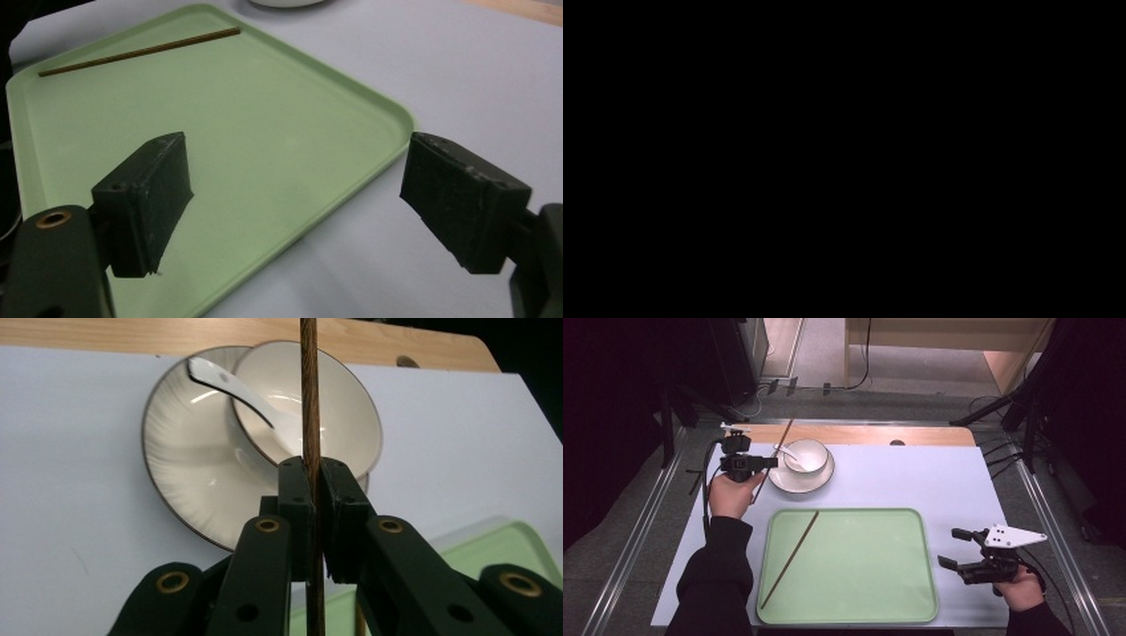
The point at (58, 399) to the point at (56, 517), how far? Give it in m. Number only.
0.090
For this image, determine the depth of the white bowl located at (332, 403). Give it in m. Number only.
0.237
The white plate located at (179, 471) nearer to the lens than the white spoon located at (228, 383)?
no
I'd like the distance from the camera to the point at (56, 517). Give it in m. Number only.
0.184
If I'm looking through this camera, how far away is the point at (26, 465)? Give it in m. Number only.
0.188
